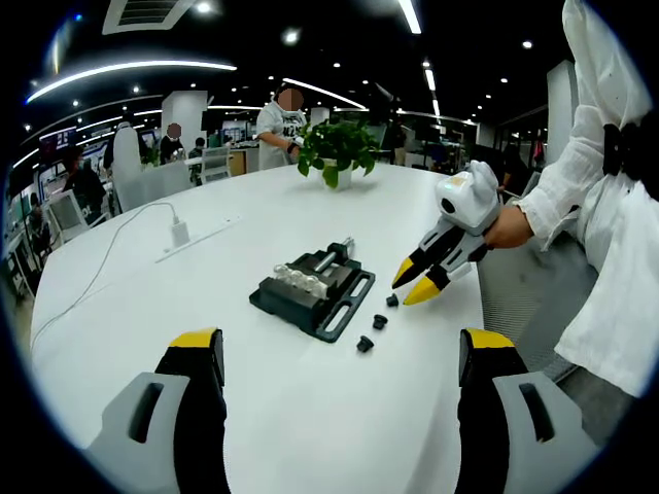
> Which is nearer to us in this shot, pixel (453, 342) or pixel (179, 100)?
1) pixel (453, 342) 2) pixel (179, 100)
1) pixel (453, 342)
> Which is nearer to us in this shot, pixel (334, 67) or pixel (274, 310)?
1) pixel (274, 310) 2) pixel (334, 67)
1) pixel (274, 310)
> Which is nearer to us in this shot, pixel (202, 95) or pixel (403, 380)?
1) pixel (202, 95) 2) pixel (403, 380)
2) pixel (403, 380)
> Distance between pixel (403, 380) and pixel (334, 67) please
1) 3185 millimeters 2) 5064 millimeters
2) 5064 millimeters
